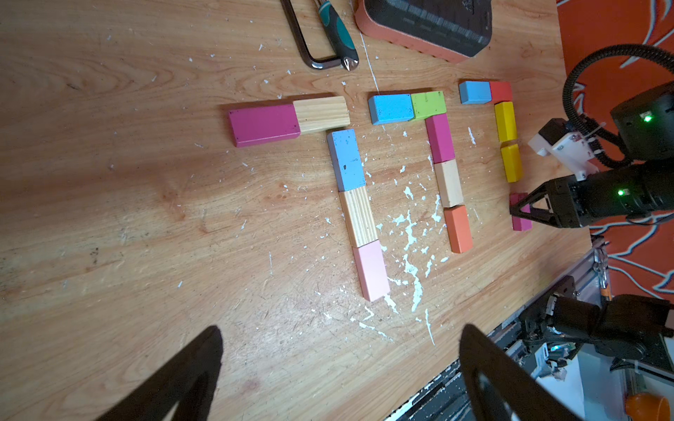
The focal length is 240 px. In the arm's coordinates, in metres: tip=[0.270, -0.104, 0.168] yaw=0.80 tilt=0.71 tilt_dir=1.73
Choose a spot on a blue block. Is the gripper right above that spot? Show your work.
Blue block: pixel (342, 145)
Where the gripper would land: (270, 271)
Gap right in the picture ≈ 0.071 m
Gap up in the picture ≈ 0.121 m
Picture right, in the arm's axes = (cos(yaw), sin(yaw)) = (cos(0.80), sin(0.80)) = (0.697, 0.717)
Picture up, in the arm's axes = (-sin(yaw), cos(yaw)) = (-0.717, 0.697)
Move = gap right × picture right + gap up × picture up = 0.071 × (0.697, 0.717) + 0.121 × (-0.717, 0.697) = (-0.037, 0.135) m
New position = tip + move = (0.270, -0.104) + (-0.037, 0.135) = (0.233, 0.031) m
Distance to move = √((-0.037)² + 0.135²) = 0.140 m
Lined up (within 0.02 m)? 0.140 ≥ 0.02, so no
